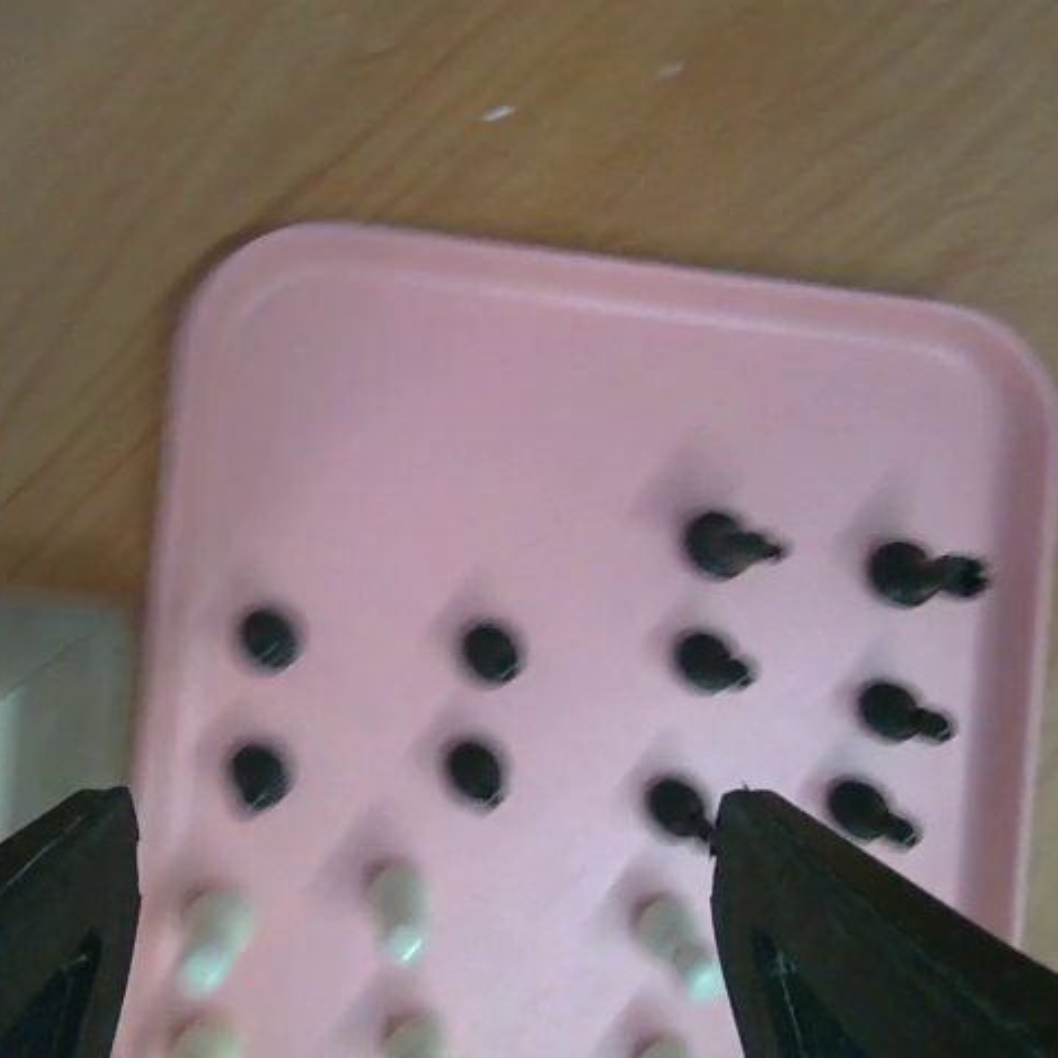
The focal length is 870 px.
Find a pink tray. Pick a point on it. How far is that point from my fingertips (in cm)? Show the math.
Where the fingertips would meet: at (428, 844), depth ≈ 9.5 cm
Pink tray: at (433, 430), depth ≈ 21.7 cm
Forward = object depth − fingertip depth = 21.7 − 9.5 = 12.2 cm
Right of the fingertips ≈ 0.2 cm
Down from the fingertips ≈ -6.0 cm
Total distance = √(forward² + right² + down²) = √(12.2² + 0.2² + (-6.0)²) = 13.6 cm
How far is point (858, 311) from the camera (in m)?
0.218
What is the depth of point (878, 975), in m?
0.062
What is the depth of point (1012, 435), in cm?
22.4
